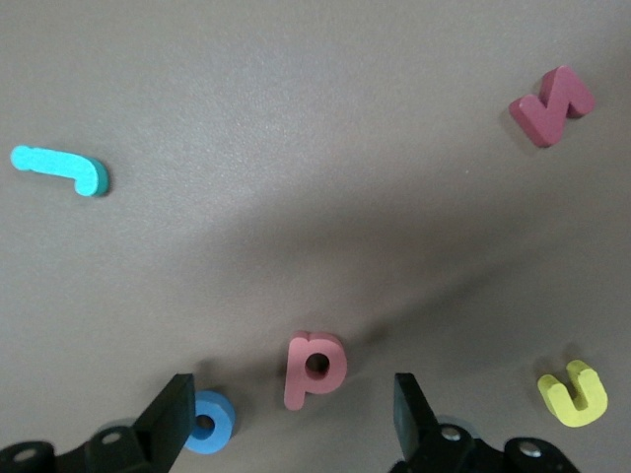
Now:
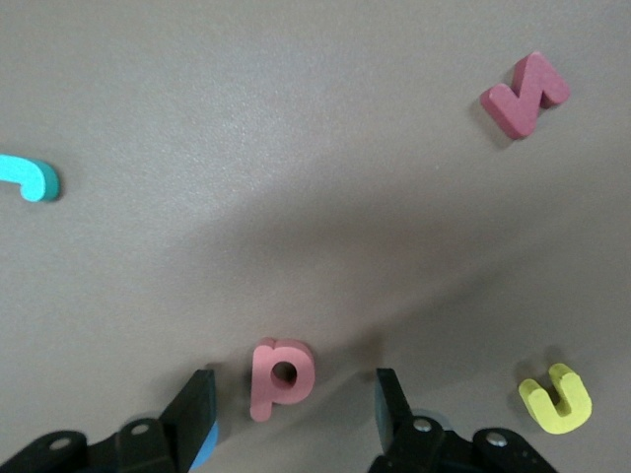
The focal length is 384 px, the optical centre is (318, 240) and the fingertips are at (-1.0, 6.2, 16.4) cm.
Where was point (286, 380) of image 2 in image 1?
[318, 371]
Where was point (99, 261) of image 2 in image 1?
[143, 254]
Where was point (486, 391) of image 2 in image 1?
[506, 385]
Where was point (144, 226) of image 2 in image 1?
[188, 221]
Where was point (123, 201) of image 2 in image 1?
[168, 197]
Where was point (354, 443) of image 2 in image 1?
[376, 435]
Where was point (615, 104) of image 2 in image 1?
out of view
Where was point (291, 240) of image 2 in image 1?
[328, 237]
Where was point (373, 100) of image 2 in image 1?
[408, 106]
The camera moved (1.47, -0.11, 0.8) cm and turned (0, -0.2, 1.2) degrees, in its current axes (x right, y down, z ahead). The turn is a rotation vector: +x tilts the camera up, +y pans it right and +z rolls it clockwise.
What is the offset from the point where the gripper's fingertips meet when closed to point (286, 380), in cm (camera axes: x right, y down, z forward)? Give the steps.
Same point in image 1: (318, 371)
Lens distortion: small
Without the rotation = (318, 371) rotated by (0, 0.2, -1.2) degrees = (322, 371)
Disparity in x = 322 - 286 = 36 px
Pixels from centre = 322 - 318 = 4 px
Depth = (focal length · move right - pixels from centre · move ahead) / disparity = (384 · 1.47 - 4 · 0.8) / 36 = (564.48 - 3.2) / 36 = 561.28 / 36 = 15.6 cm
Right of the camera = (x - centre x) · depth / focal length = (286 - 318) · 15.6 / 384 = -1.3 cm
Down from the camera = (y - centre y) · depth / focal length = (380 - 240) · 15.6 / 384 = 5.7 cm
Offset = (right, down, depth) - fingertips = (-1.3, 5.7, 15.6) - (-1.0, 6.2, 16.4) = (-0.3, -0.5, -0.8) cm
Between the fingers? yes
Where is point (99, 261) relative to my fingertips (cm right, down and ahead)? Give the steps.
Same point in image 1: (143, 254)
Lens distortion: small
Without the rotation = (143, 254) rotated by (0, 0.2, -1.2) degrees = (145, 258)
Disparity in x = 145 - 99 = 46 px
Pixels from centre = 145 - 318 = -173 px
Depth = (focal length · move right - pixels from centre · move ahead) / disparity = (384 · 1.47 - (-173) · 0.8) / 46 = (564.48 - (-138.4)) / 46 = 702.88 / 46 = 15.3 cm
Right of the camera = (x - centre x) · depth / focal length = (99 - 318) · 15.3 / 384 = -8.7 cm
Down from the camera = (y - centre y) · depth / focal length = (261 - 240) · 15.3 / 384 = 0.8 cm
Offset = (right, down, depth) - fingertips = (-8.7, 0.8, 15.3) - (-1.0, 6.2, 16.4) = (-7.7, -5.4, -1.1) cm
Between the fingers? no
